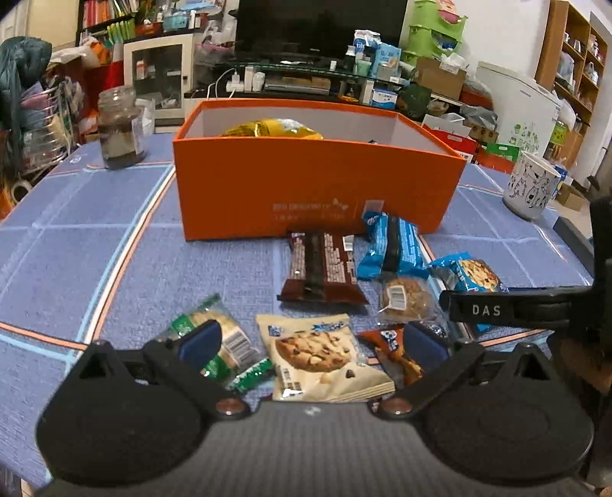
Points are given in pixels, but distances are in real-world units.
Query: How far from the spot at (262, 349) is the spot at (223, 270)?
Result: 0.085 metres or so.
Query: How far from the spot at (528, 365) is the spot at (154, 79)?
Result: 1.964 metres or so.
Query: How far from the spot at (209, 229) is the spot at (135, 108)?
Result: 0.287 metres or so.
